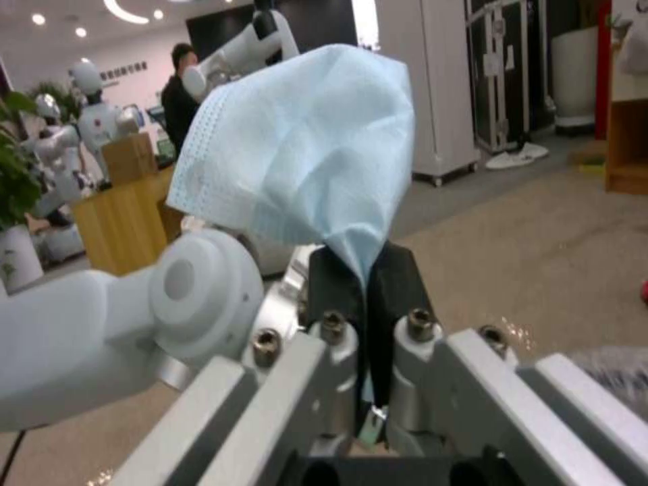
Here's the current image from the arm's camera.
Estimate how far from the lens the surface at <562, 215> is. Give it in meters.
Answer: The surface at <562, 215> appears at a camera distance of 1.288 m.
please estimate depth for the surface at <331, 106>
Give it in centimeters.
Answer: In this image, the depth of the surface at <331, 106> is roughly 12.7 cm.
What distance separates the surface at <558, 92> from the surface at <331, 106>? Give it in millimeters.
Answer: The direct distance between the surface at <558, 92> and the surface at <331, 106> works out to 2608 mm.
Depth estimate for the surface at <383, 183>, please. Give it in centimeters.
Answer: From where the picture was taken, the surface at <383, 183> is about 11.7 cm away.
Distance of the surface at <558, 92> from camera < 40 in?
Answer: no
